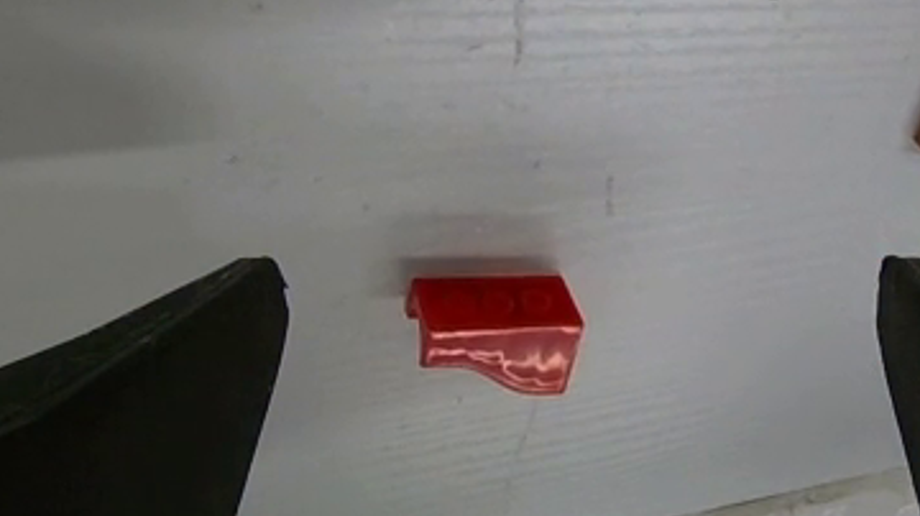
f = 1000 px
Q: If I'm looking through this camera, how far away is the red lego at 512,328, in inches?
A: Approximately 8 inches.
Q: Planning a pinch grasp: is the red lego at 512,328 narrower than the 2 inches finger gap?
A: yes
